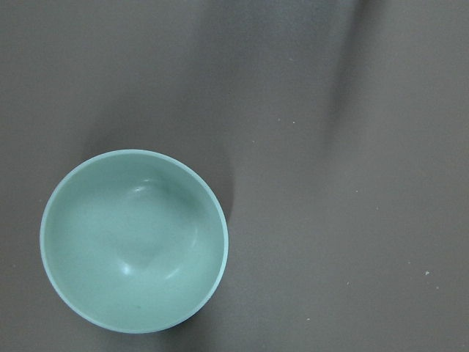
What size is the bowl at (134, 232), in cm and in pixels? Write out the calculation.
Physical span ≈ 13.3 cm
Opposite edges: (40, 241), (227, 241)
Span in the image = 227 − 40 = 187 px
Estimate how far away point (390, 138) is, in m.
0.29
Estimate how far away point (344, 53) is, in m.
0.29
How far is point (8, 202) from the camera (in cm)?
29.3
